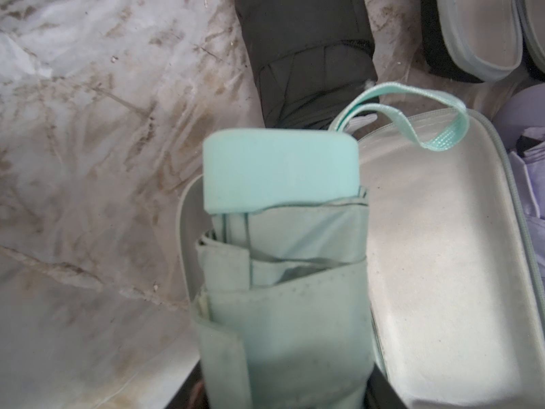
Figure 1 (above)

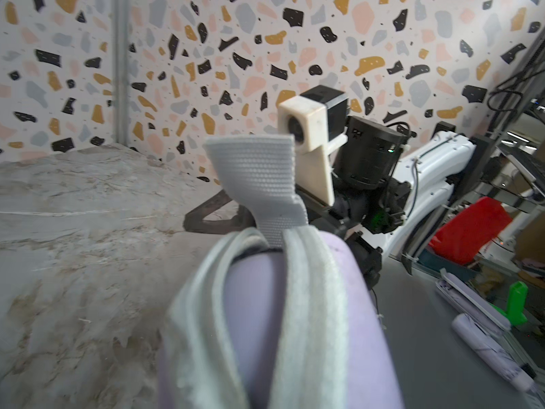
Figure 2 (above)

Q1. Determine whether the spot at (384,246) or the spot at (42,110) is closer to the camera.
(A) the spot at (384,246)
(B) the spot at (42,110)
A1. A

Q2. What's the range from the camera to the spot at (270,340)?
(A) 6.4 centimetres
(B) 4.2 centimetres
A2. A

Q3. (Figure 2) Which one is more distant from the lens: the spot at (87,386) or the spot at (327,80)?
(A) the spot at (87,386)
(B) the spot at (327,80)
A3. B

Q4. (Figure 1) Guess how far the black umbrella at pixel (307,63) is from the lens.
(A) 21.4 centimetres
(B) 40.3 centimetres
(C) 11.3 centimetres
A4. C

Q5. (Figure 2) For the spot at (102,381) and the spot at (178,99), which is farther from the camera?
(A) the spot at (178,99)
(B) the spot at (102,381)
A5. A

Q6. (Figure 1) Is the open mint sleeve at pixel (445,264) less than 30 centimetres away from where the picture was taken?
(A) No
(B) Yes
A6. B

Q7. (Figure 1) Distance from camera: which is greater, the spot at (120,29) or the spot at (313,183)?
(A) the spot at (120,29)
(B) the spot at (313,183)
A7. A

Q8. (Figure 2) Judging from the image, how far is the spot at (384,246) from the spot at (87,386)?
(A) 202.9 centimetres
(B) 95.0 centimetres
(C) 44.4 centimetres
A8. C

